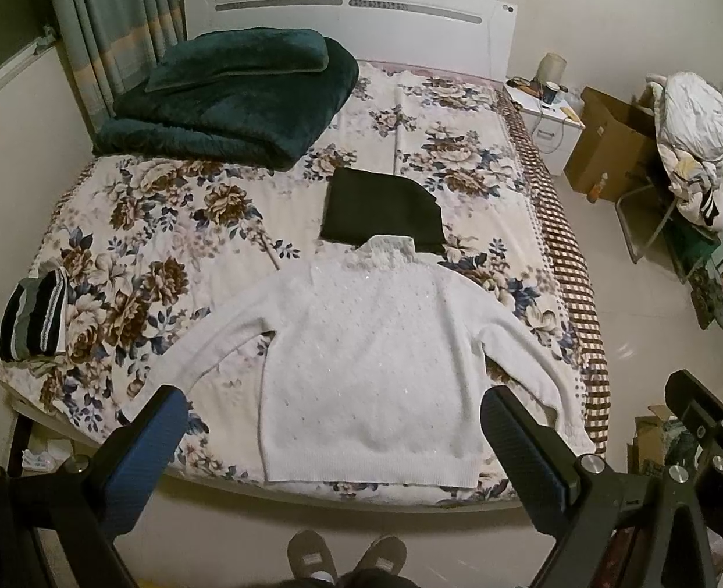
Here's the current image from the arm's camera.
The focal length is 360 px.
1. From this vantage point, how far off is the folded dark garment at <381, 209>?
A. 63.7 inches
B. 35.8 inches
B. 35.8 inches
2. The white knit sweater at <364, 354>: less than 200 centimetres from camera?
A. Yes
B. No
A. Yes
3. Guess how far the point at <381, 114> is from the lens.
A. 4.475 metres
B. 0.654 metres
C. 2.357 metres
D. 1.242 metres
D. 1.242 metres
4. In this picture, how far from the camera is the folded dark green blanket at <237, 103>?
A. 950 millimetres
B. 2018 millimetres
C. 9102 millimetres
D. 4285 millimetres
A. 950 millimetres
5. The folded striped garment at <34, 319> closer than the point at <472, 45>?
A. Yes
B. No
A. Yes
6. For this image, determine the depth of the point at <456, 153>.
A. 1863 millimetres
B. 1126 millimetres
B. 1126 millimetres
